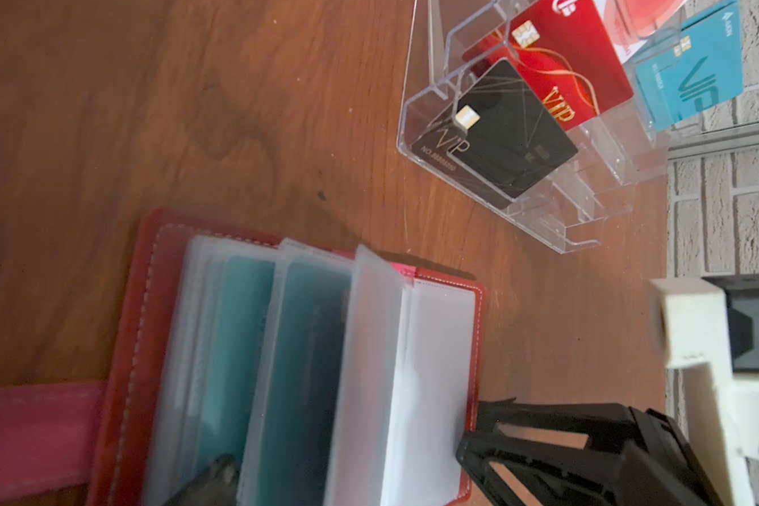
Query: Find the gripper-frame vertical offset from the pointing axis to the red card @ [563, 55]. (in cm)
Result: Up 8.4 centimetres
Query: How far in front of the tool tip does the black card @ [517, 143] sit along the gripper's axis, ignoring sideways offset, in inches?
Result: About 5.2 inches
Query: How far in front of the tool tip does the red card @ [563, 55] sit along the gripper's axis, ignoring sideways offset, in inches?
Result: About 5.1 inches
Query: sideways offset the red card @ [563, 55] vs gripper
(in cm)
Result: Right 6.3 centimetres
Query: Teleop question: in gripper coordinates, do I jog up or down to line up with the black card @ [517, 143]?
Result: Up
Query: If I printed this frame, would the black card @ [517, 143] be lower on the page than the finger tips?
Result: No
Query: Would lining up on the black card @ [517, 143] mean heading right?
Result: Yes
